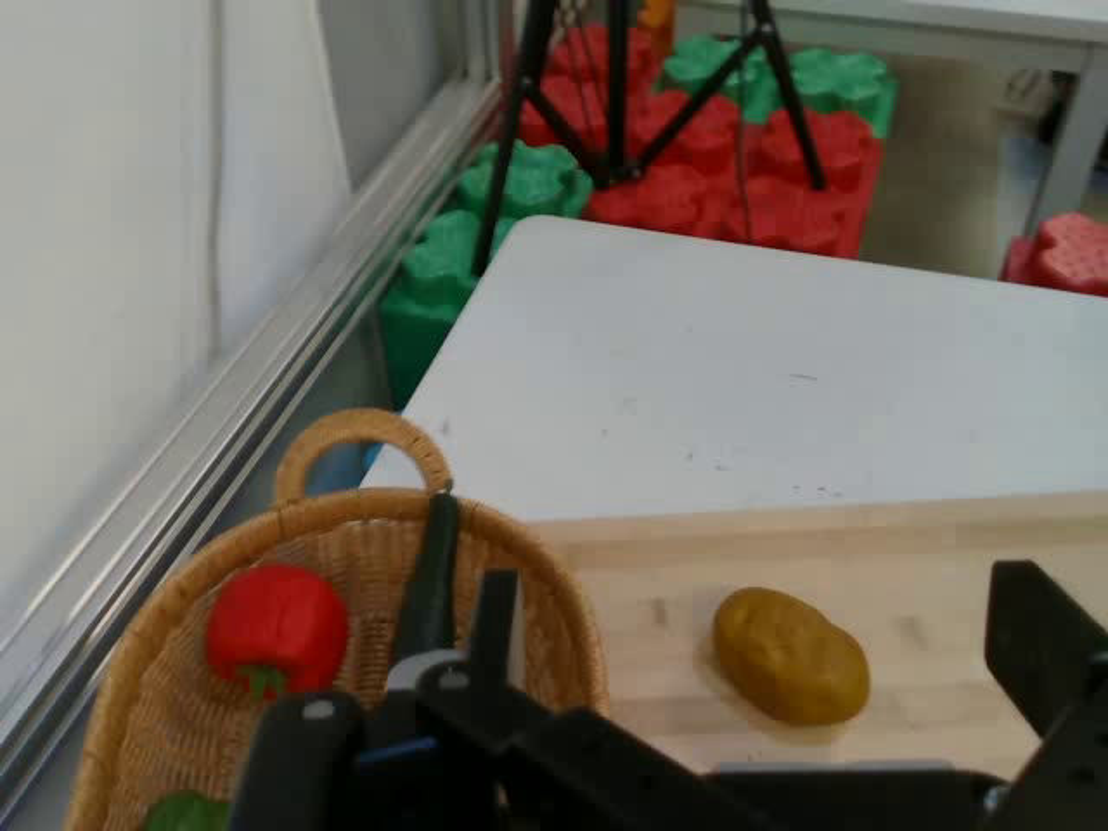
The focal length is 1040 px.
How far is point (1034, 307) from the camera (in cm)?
89.3
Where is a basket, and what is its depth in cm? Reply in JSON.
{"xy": [170, 727], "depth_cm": 58.7}
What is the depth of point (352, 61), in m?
1.04
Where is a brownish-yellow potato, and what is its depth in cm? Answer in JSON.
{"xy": [802, 670], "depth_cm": 57.0}
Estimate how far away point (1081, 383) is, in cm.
82.2
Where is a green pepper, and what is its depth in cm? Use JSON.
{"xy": [186, 804], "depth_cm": 50.3}
